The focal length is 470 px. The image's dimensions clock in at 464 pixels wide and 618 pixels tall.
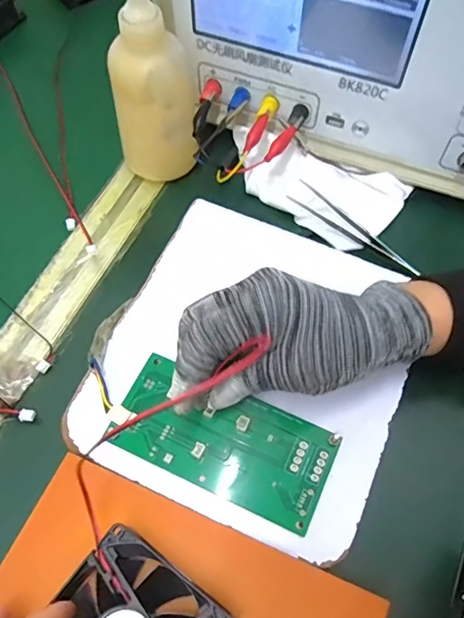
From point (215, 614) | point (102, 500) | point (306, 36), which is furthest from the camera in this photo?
point (306, 36)

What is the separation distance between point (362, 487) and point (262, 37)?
318mm

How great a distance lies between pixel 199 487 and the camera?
0.27 m

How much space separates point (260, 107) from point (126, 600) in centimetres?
36.2

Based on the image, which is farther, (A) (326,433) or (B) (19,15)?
(B) (19,15)

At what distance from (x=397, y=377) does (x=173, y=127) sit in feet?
0.81

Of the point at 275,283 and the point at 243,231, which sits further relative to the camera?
the point at 243,231

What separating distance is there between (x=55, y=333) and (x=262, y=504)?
0.19 m

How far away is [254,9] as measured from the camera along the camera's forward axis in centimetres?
35.1

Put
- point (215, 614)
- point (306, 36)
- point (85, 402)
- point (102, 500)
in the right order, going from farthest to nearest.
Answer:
point (306, 36)
point (85, 402)
point (102, 500)
point (215, 614)

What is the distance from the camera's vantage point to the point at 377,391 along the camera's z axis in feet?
0.99

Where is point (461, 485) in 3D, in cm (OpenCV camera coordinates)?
(15.0, 11.5, 29.1)

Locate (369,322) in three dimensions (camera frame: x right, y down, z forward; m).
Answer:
(0.075, 0.008, 0.255)

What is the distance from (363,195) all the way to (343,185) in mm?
18

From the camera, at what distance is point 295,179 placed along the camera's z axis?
1.284ft

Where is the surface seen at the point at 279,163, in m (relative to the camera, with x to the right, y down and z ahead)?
(0.039, -0.115, 0.396)

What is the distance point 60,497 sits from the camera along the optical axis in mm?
256

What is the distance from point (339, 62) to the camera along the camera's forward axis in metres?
0.35

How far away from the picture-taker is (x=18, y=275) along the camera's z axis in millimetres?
442

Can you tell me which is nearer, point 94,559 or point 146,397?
point 94,559

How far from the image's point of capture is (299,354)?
0.24 meters

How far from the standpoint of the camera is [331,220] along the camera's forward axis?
37.9cm

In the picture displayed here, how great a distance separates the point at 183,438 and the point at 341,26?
0.949 ft
